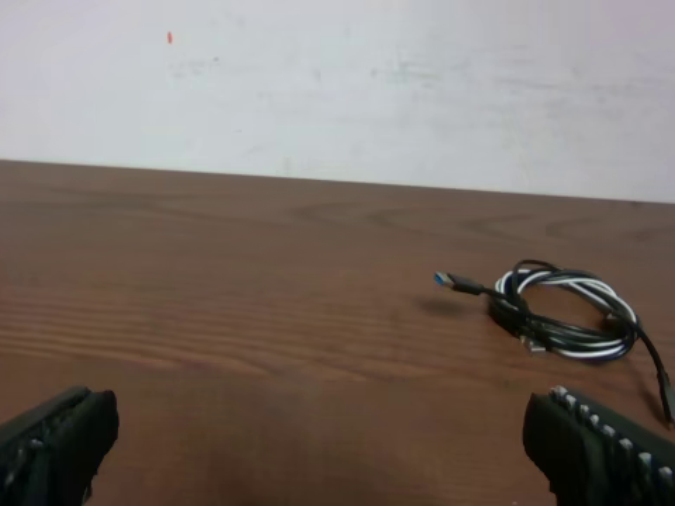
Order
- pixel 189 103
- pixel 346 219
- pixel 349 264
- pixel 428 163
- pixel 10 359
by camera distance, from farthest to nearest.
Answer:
pixel 428 163, pixel 189 103, pixel 346 219, pixel 349 264, pixel 10 359

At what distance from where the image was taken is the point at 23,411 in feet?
0.911

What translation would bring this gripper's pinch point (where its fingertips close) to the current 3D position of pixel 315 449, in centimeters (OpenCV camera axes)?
(-0.9, 8.3, 17.7)

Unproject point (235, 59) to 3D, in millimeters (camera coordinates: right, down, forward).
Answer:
(-121, -230, 538)

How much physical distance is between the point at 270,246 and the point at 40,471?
1.304ft

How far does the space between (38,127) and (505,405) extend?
0.629 m

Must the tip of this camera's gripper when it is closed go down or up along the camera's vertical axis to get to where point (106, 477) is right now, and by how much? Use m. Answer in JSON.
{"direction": "down", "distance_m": 0.090}

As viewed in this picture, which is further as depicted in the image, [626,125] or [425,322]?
[626,125]

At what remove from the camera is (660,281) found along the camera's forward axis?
1.501 ft

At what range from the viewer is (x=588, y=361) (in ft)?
1.161

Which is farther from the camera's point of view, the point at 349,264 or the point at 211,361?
the point at 349,264

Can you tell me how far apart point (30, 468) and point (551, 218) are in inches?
23.09

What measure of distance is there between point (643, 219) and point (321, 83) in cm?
43.3

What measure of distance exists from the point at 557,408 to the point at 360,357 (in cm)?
26.1

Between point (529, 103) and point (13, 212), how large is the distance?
61.0cm

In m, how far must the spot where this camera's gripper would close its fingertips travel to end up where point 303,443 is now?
0.198

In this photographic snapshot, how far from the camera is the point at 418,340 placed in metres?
0.360

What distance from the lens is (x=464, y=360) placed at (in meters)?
0.345

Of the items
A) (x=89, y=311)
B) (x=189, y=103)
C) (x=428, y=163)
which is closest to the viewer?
(x=89, y=311)

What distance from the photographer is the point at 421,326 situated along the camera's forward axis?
1.230ft

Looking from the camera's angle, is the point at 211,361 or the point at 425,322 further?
the point at 425,322

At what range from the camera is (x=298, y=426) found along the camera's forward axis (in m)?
0.285

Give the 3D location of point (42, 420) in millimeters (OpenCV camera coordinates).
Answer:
(-49, 28, 73)

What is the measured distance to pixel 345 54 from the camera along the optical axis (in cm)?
53.5

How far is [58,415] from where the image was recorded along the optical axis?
0.076 metres

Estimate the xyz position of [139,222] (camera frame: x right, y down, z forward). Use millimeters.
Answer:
(-214, -33, 486)

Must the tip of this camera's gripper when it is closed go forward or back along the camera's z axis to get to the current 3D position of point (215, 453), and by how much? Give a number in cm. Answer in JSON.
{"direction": "forward", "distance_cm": 16.9}
